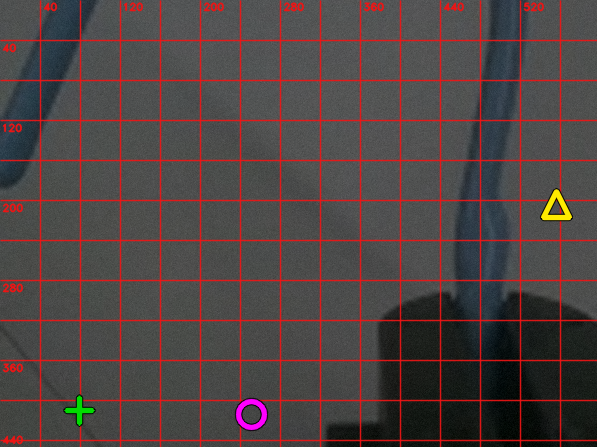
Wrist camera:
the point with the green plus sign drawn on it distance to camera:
0.169 metres
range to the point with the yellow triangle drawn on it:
0.173 metres
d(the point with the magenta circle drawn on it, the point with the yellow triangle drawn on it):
0.068 metres
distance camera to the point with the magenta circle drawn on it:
0.165 metres
